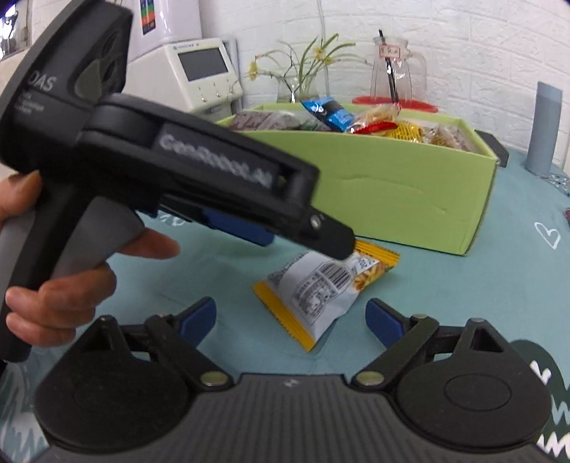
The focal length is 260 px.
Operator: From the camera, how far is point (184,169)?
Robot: 3.2 inches.
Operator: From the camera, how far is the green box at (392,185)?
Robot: 8.4 inches.
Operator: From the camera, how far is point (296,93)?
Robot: 23.0 inches.
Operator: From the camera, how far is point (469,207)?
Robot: 7.6 inches.
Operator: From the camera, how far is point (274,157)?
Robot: 3.8 inches.
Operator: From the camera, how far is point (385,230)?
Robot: 9.4 inches.
